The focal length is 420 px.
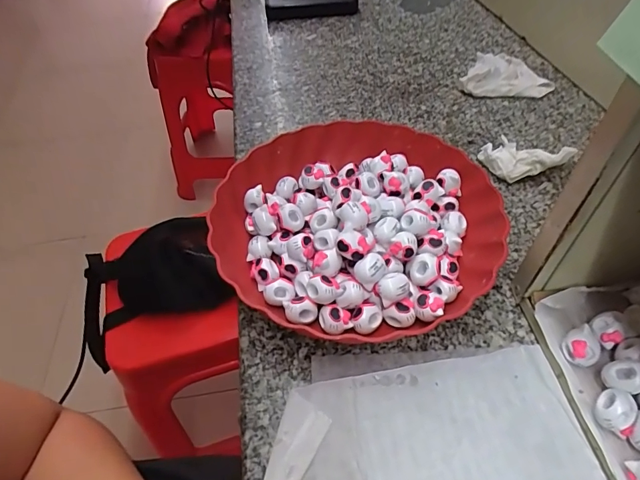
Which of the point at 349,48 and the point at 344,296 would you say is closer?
the point at 344,296

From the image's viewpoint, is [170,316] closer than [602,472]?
No

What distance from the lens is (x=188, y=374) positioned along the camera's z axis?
2.115 feet

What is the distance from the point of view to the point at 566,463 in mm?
270

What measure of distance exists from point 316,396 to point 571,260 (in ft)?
0.67

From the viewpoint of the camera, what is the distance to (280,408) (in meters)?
0.30

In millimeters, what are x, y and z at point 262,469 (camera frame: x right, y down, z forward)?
(-38, 151, 274)

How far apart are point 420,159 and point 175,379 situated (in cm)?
48.8

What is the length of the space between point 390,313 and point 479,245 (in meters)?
0.11

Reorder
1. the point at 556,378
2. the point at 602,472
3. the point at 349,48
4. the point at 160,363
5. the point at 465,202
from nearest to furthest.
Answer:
the point at 602,472, the point at 556,378, the point at 465,202, the point at 160,363, the point at 349,48

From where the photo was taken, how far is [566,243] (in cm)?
28.5

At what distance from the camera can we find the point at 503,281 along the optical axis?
1.198 feet

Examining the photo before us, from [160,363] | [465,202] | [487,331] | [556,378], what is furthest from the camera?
[160,363]

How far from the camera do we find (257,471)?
0.27m

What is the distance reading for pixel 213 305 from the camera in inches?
25.81

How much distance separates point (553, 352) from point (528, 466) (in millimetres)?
83

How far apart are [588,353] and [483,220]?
133 millimetres

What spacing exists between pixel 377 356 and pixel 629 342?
0.565 ft

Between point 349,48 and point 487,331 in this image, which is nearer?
point 487,331

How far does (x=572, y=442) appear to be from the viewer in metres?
0.28

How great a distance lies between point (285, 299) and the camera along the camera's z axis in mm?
343

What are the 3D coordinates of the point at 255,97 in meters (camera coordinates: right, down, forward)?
(-0.091, -0.202, 0.599)

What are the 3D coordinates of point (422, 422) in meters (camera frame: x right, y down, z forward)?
(0.070, 0.125, 0.287)
